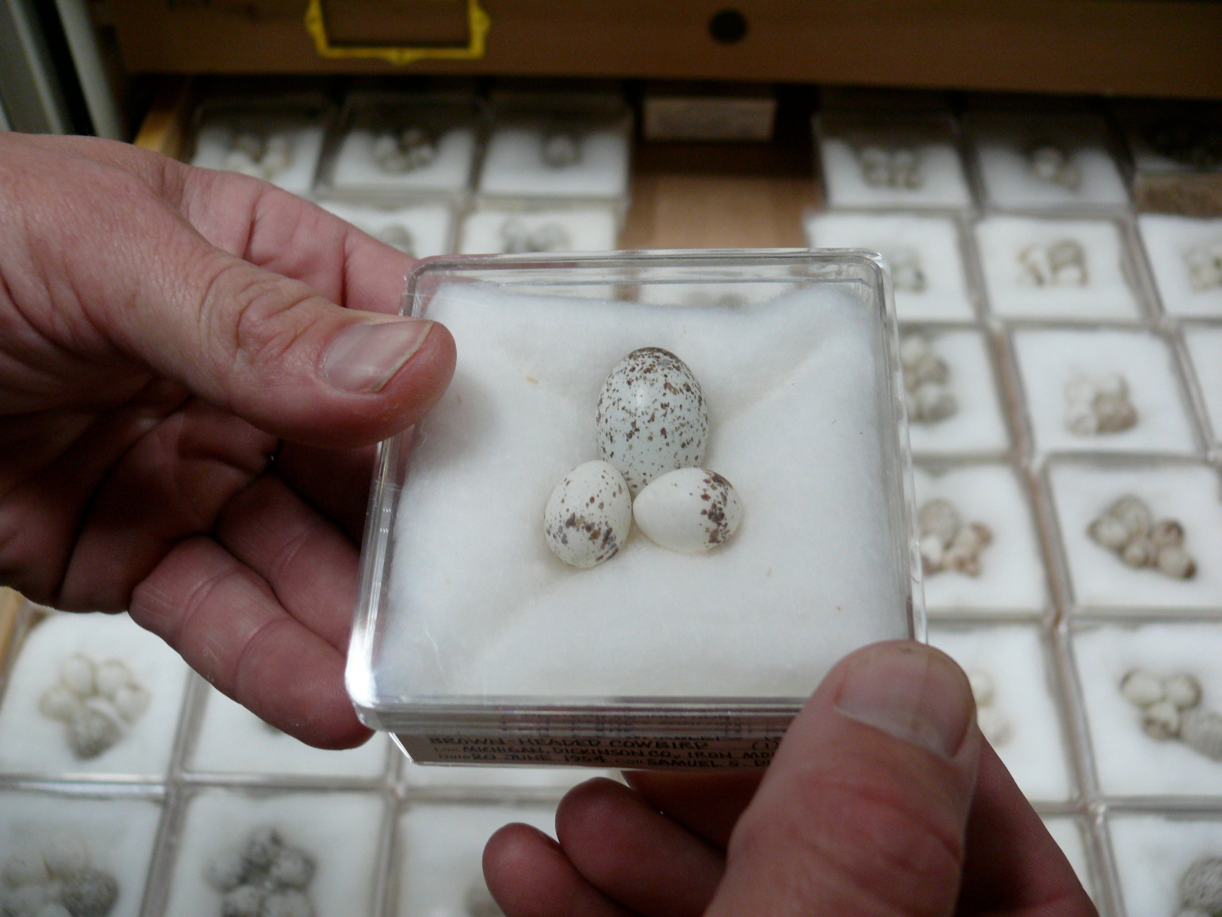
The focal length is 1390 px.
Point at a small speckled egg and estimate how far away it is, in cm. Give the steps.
Position in the image: (651, 417)
Endpoints: (644, 485), (654, 347)
Size in the image = sqrt((654 - 644)**2 + (485 - 347)**2) = 138 px
Real size ~ 2.0 cm
Distance = focal length * real size / size in the image = 1390 * 2.0 / 138 = 20.1 cm
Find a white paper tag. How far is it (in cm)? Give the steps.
Position in the image: (593, 752)
Endpoints: (402, 745), (773, 752)
Size in the image = sqrt((773 - 402)**2 + (752 - 745)**2) = 371 px
Real size ~ 5.3 cm
Distance = focal length * real size / size in the image = 1390 * 5.3 / 371 = 19.9 cm
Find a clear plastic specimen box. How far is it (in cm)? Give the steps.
Position in the image: (650, 603)
Endpoints: (362, 715), (890, 319)
Size in the image = sqrt((890 - 362)**2 + (715 - 319)**2) = 660 px
Real size ~ 9.5 cm
Distance = focal length * real size / size in the image = 1390 * 9.5 / 660 = 20.0 cm
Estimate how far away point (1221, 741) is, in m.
0.286
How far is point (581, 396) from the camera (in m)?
0.217
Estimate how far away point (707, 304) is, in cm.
22.3
